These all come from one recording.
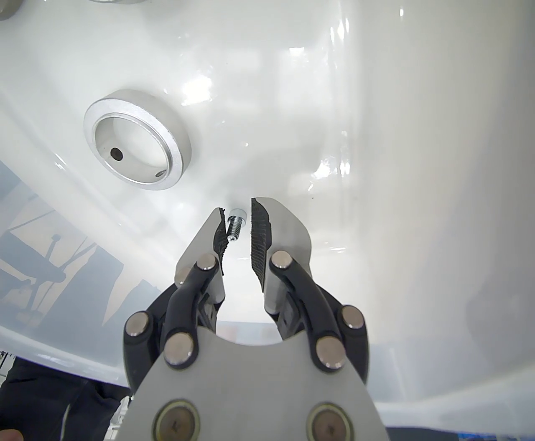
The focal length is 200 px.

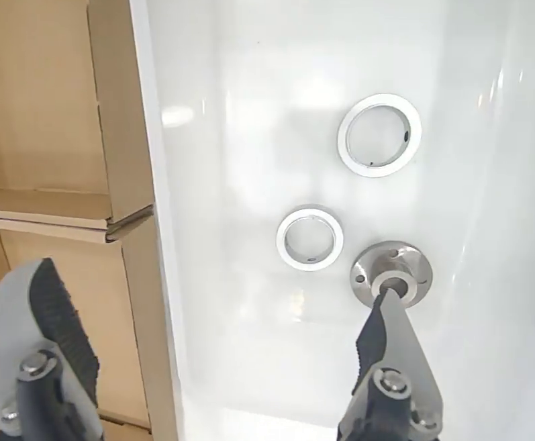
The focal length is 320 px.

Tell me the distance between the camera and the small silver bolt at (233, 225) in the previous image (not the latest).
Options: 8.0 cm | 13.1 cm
13.1 cm
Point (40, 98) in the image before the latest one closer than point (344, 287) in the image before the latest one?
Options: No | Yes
Yes
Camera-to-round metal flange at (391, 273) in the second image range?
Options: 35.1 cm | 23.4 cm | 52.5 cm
23.4 cm
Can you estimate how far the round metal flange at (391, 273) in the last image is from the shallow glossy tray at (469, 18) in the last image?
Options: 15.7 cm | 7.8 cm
15.7 cm
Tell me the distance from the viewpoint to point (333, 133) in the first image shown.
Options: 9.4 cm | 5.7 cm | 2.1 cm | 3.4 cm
9.4 cm
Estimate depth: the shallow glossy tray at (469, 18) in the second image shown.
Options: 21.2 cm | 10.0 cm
21.2 cm
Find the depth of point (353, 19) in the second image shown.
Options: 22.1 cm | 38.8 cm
22.1 cm
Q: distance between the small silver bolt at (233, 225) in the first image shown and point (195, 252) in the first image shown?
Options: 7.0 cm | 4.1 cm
4.1 cm
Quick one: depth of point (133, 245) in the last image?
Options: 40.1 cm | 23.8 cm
23.8 cm
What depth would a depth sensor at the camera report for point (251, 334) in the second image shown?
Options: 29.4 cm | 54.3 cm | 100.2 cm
29.4 cm
